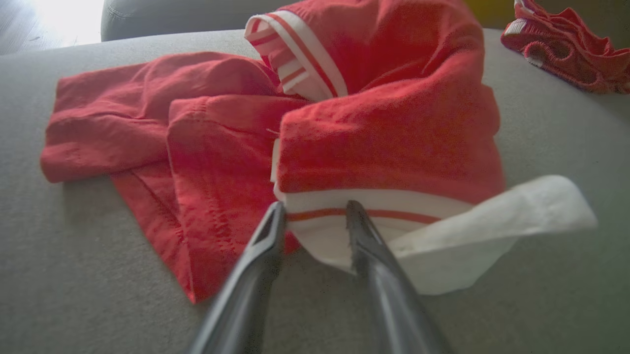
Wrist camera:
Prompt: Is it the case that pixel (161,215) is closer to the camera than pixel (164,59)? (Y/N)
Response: Y

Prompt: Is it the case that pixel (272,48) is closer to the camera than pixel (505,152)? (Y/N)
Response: Y

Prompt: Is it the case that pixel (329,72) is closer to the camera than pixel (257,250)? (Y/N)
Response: N

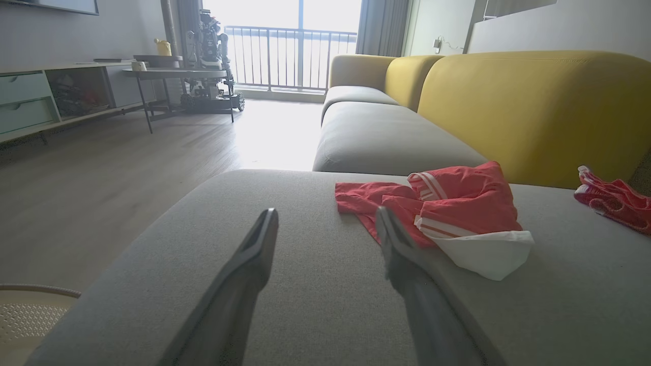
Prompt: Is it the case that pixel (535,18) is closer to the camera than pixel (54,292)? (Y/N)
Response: N

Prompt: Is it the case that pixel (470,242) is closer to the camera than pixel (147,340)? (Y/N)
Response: N

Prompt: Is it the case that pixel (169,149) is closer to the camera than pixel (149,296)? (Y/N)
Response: N

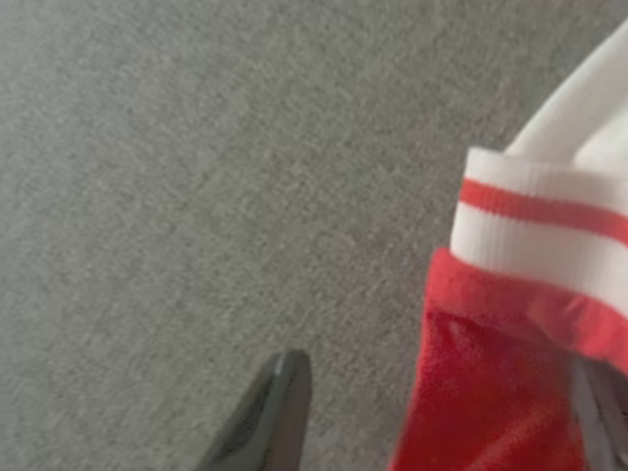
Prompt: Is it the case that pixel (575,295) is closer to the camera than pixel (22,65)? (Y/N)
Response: Y

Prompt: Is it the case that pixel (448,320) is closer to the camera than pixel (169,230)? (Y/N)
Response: Y

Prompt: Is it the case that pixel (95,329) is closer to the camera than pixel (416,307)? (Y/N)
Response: N

